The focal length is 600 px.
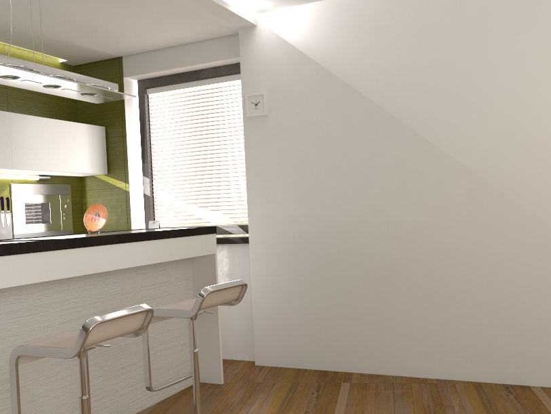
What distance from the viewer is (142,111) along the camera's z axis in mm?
5515

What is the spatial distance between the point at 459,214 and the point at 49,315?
267 cm

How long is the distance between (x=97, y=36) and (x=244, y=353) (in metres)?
2.81

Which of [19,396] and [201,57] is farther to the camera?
[201,57]

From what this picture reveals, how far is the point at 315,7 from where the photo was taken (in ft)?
14.8

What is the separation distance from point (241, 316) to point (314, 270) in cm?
82

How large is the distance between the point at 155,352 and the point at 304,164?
1748 mm

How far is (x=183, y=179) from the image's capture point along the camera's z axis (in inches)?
212

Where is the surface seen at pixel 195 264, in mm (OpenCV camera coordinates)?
(-582, 418, 4343)

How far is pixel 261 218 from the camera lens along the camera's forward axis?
4.71 metres

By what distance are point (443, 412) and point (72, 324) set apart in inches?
85.5

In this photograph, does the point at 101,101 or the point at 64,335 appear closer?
the point at 64,335

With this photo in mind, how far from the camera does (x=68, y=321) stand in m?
3.24

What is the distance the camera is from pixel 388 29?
4263mm

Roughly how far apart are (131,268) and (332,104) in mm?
1882

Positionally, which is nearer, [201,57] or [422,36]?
[422,36]

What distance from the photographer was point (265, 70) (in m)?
4.68

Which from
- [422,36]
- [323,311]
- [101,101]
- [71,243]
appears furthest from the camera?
[323,311]

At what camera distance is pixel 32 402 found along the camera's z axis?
2993 millimetres

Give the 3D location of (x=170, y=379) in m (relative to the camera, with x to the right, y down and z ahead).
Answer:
(-0.71, 1.18, 4.06)

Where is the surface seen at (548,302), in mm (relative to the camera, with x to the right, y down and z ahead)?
(1751, 612, 3846)

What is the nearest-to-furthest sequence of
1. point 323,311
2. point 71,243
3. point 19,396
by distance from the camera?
1. point 19,396
2. point 71,243
3. point 323,311

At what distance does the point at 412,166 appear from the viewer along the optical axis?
4.20 m
